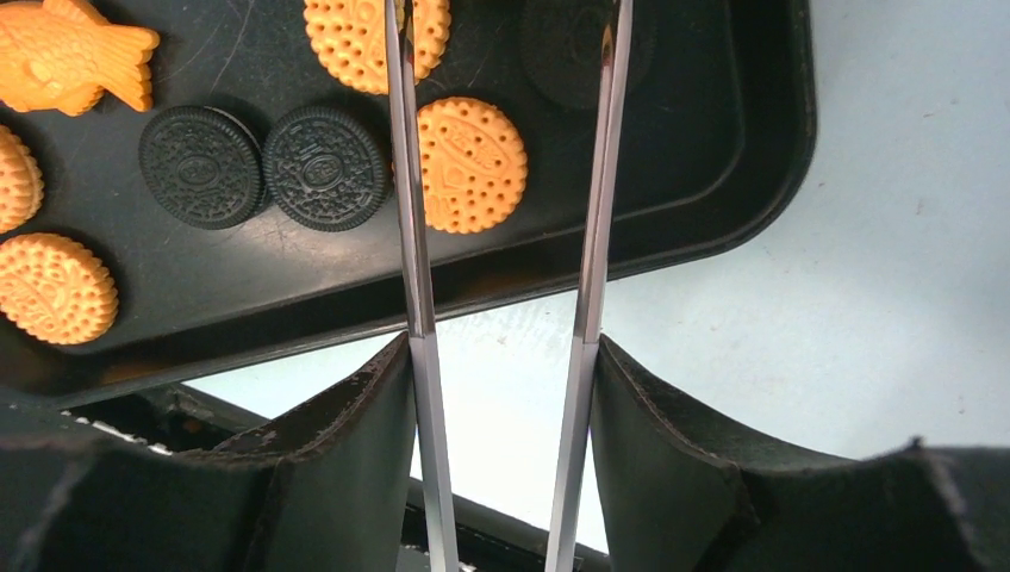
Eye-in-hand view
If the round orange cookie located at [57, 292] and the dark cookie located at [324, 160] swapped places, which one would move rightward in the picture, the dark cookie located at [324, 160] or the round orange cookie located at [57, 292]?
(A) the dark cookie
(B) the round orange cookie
B
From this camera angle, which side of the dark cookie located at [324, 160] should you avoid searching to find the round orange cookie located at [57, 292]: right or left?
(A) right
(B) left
A
